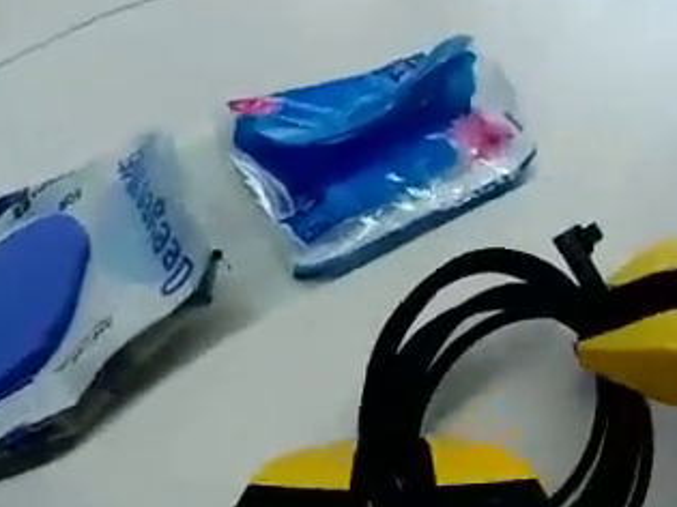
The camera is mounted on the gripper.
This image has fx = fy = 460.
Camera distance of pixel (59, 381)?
It's about 13.5cm away.

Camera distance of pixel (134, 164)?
It's about 19.1cm away.

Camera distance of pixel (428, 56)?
It's about 19.3cm away.

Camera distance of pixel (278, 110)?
It's about 21.8cm away.

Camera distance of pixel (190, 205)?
It's about 15.5cm away.

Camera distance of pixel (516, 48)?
It's about 28.7cm away.

